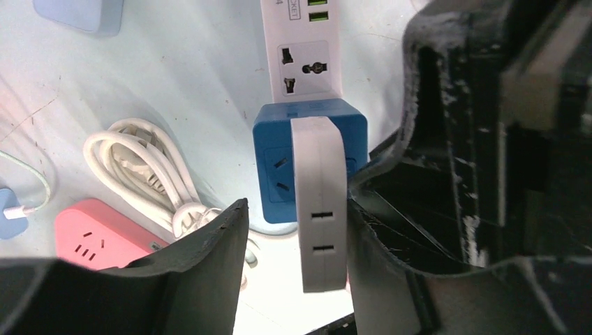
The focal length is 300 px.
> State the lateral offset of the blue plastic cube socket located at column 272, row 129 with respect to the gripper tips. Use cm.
Left 1.1 cm.
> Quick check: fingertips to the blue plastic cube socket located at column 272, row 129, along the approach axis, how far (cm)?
3.1 cm.
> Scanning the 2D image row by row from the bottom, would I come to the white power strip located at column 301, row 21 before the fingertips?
No.
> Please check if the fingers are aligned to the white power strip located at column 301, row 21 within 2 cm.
No.
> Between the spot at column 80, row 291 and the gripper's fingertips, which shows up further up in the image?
The gripper's fingertips.
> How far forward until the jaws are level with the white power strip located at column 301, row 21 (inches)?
4.6 in.
